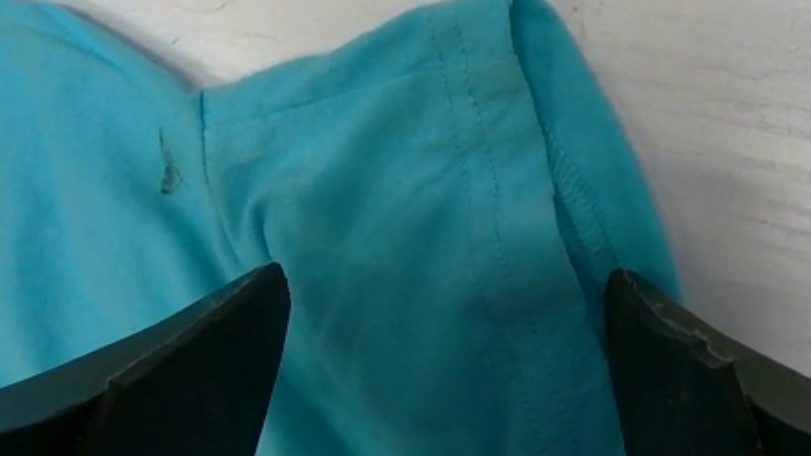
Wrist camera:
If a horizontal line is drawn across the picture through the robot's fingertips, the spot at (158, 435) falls below it.
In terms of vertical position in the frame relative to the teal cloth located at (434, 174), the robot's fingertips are further down.
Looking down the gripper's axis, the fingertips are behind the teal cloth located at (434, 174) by 0.022m.
